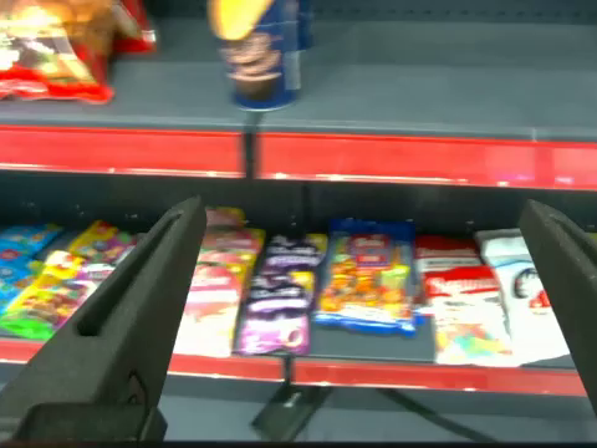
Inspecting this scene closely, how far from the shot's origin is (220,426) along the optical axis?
3.087 feet

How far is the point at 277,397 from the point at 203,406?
0.17 metres

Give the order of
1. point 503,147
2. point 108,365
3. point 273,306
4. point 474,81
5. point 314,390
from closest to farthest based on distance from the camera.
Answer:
point 108,365 < point 503,147 < point 474,81 < point 273,306 < point 314,390

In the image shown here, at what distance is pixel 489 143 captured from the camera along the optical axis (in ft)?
1.10

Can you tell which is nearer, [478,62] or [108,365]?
[108,365]

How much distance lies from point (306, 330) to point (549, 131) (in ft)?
1.51

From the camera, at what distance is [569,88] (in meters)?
0.40

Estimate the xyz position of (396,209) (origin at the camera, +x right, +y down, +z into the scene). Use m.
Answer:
(0.191, -0.027, 0.782)

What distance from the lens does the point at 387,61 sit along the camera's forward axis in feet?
1.51

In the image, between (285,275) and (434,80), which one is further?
(285,275)

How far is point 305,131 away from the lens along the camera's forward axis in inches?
14.14

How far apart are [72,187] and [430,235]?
0.72m

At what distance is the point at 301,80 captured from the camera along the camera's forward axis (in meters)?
0.43

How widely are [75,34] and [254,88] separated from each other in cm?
20.0

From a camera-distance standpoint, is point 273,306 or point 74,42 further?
point 273,306

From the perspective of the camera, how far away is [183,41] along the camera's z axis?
0.53 meters

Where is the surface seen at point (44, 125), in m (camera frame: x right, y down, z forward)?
(-0.232, -0.091, 0.399)

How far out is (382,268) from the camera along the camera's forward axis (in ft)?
2.35

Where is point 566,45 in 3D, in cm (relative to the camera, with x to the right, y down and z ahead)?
(33.0, -22.0, 47.6)

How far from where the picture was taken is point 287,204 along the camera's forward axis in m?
0.81

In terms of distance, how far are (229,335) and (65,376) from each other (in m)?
0.62

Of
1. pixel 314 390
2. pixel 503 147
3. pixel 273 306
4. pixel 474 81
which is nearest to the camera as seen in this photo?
pixel 503 147

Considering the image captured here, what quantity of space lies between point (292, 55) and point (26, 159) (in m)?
0.27
